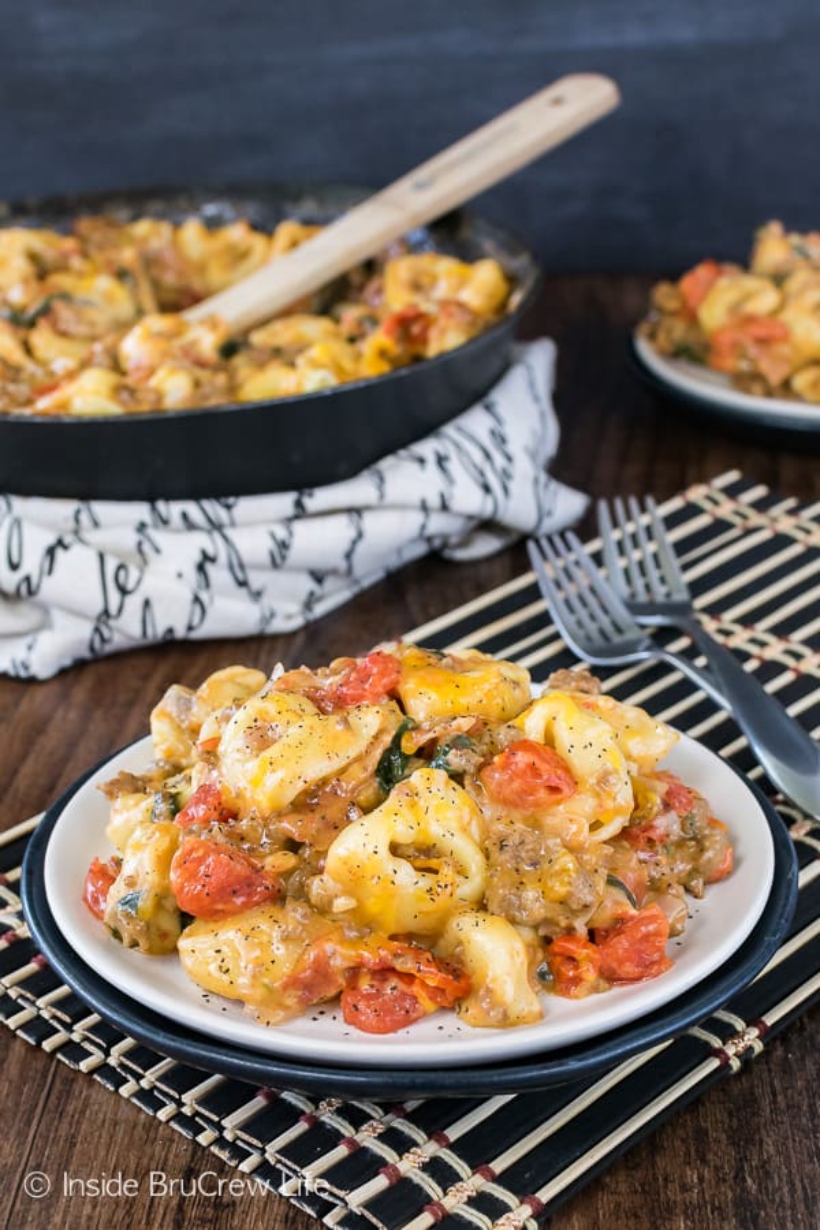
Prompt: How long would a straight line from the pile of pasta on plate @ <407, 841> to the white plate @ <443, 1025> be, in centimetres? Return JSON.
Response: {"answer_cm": 5.2}

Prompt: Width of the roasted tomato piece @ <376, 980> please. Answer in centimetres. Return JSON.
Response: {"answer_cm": 2.5}

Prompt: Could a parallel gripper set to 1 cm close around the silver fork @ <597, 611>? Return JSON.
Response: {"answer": false}

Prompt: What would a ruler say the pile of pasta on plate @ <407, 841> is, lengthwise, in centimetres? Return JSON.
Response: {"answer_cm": 17.1}

